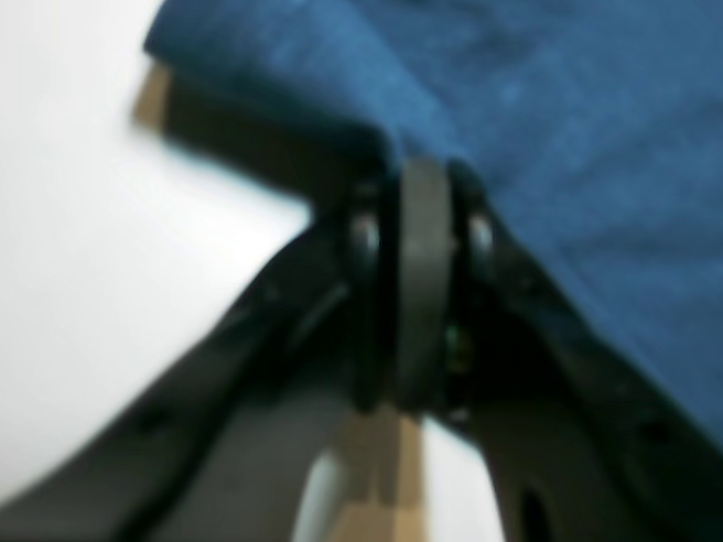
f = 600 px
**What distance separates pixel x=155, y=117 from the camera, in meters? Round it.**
Somewhere near 0.12 m.

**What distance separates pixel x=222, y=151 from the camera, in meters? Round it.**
Somewhere near 0.12 m.

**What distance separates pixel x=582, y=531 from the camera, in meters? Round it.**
Somewhere near 0.07 m.

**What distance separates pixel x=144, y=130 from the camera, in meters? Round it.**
Somewhere near 0.12 m.

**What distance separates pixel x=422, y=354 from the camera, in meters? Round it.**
Somewhere near 0.10 m.

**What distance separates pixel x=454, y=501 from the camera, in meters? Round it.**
Somewhere near 0.12 m.

